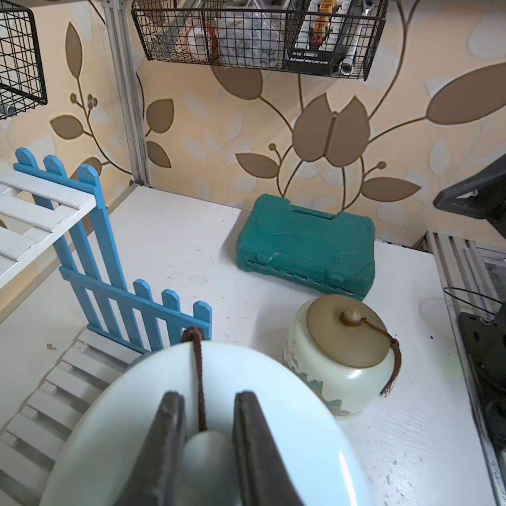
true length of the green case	9 inches
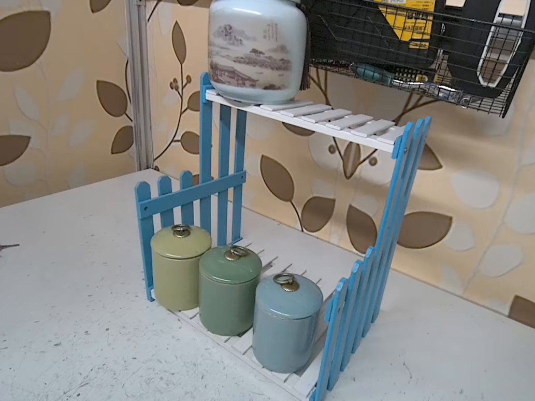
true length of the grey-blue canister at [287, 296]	4 inches
